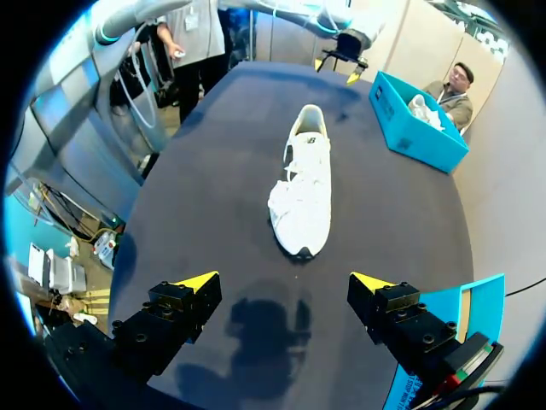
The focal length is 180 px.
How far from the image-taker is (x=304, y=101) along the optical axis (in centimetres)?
52.9

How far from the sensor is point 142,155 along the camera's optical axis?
101.6 centimetres

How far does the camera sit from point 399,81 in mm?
497

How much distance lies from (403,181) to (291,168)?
0.328 meters

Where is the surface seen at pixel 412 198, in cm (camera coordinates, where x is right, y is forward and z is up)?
(33.4, 38.6, 3.0)

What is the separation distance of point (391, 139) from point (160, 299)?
0.588m

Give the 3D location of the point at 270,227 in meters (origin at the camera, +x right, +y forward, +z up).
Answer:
(-0.026, 0.328, -0.032)

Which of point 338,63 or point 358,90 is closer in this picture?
point 358,90

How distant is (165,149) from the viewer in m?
0.401

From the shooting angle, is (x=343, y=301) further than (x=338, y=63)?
No

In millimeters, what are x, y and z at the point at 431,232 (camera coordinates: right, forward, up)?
(375, 346, -58)

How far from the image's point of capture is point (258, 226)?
327 millimetres

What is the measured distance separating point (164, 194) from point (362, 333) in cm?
49.9

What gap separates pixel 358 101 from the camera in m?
0.575

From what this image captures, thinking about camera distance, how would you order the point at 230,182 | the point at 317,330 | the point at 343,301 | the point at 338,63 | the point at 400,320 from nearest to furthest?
the point at 400,320
the point at 317,330
the point at 343,301
the point at 230,182
the point at 338,63

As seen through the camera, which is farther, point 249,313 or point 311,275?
point 311,275

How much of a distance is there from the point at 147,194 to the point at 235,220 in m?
0.246

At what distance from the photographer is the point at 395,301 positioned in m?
0.064

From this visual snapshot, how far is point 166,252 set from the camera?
28.8 cm

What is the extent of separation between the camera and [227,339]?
23.4 centimetres

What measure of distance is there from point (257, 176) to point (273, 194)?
0.101 meters

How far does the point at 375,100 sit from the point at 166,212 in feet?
2.534

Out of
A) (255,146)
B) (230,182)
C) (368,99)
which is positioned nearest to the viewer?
(230,182)
